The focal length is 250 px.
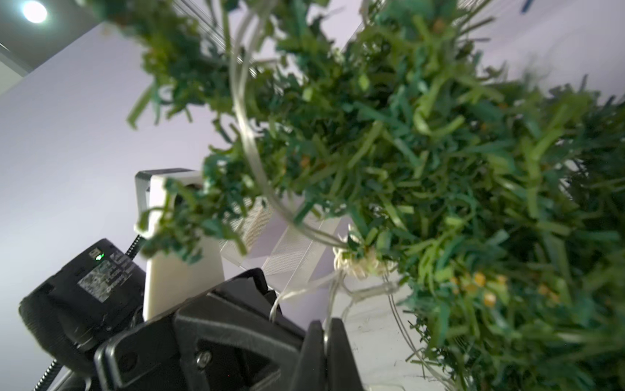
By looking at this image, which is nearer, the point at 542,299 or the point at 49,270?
the point at 542,299

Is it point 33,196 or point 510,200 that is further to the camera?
point 33,196

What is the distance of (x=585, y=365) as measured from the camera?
0.240ft

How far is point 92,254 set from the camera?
0.638ft

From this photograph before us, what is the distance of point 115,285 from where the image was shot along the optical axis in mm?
198

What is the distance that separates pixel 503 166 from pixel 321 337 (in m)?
0.07

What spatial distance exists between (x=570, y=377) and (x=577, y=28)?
1.613ft

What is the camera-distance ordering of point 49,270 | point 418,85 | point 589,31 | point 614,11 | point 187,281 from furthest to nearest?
point 49,270 > point 589,31 > point 614,11 > point 187,281 > point 418,85

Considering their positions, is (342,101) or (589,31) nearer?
(342,101)

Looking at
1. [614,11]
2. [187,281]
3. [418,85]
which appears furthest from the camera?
[614,11]

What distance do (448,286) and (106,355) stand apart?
0.16 m

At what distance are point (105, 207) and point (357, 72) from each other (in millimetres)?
753

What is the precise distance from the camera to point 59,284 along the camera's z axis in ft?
0.59

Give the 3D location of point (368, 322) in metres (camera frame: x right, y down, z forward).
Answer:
(0.133, 0.276, 0.577)

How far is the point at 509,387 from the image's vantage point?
9.1 centimetres

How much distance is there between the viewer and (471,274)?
0.06 m

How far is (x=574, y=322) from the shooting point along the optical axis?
0.204ft

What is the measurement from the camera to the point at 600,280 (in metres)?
0.06

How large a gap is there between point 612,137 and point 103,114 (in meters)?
0.85

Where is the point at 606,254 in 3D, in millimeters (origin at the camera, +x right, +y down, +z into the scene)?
(77, 14, 62)

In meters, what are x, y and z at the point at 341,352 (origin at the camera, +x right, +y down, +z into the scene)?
(0.009, 0.044, 0.076)

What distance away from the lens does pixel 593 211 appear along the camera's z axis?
0.256ft

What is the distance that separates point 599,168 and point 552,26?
0.44 m
